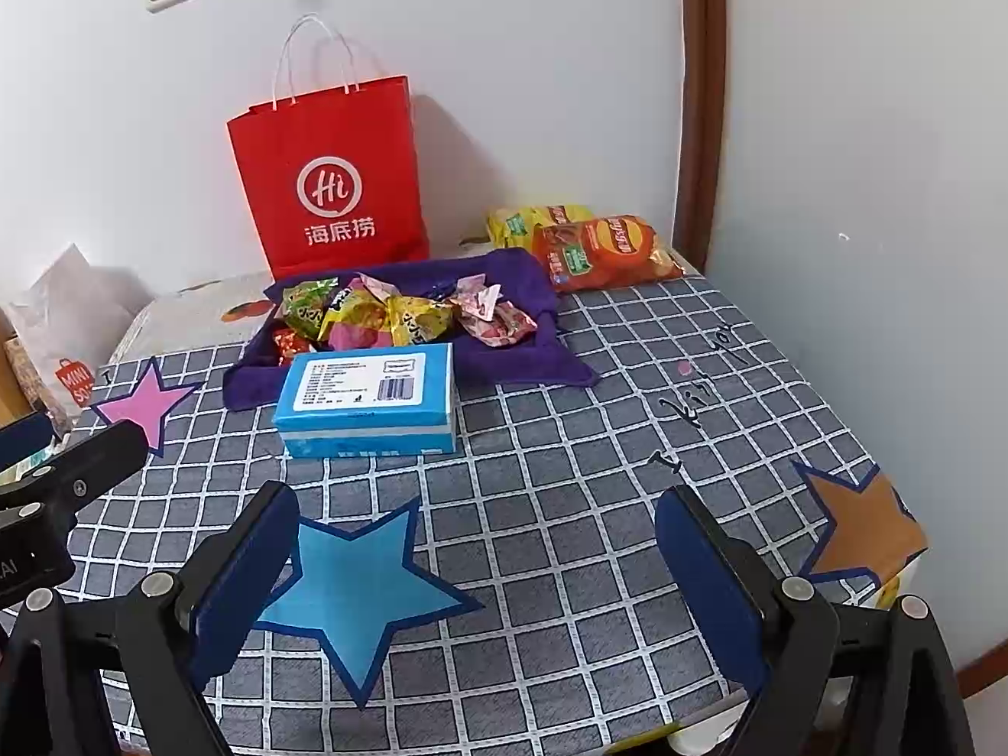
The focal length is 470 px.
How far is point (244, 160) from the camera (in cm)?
50.6
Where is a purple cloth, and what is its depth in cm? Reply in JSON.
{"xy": [254, 381], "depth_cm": 46.2}
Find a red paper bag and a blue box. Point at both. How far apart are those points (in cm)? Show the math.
Red paper bag: at (325, 160), depth: about 53.0 cm
Blue box: at (364, 402), depth: about 38.5 cm
Gap in the image plane: about 29.8 cm
Depth gap = 53.0 - 38.5 = 14.5 cm
Distance = sqrt(gap in the image plane^2 + depth gap^2) = sqrt(29.8^2 + 14.5^2) = 33.1 cm
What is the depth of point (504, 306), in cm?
54.9
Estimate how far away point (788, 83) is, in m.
0.466
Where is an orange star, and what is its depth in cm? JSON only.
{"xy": [860, 536], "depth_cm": 28.2}
